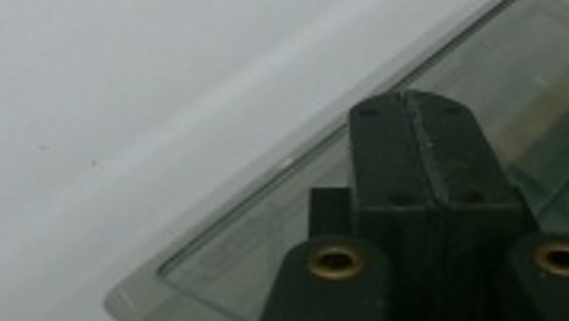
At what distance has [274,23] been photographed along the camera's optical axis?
0.311 metres

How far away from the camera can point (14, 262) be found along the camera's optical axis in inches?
9.85

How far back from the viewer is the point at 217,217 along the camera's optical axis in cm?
25.0

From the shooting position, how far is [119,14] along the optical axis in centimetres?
31.3

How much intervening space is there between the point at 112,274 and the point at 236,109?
3.18 inches

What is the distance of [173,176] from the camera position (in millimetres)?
268

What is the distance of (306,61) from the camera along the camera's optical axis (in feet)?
0.978

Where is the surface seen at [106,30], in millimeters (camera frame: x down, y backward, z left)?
(-58, -308, 77)

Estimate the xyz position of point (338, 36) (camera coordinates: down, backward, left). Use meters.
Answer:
(-0.056, -0.306, -0.025)

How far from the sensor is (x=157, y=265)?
24.3cm

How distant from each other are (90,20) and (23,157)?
2.85 inches

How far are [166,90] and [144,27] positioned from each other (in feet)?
0.127

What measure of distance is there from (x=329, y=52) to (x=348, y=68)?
12mm

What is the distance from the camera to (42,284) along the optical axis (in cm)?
24.6

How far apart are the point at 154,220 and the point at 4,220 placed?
53 millimetres

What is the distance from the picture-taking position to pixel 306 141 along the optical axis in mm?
273

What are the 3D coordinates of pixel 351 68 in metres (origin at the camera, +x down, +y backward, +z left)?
(-0.040, -0.296, -0.029)
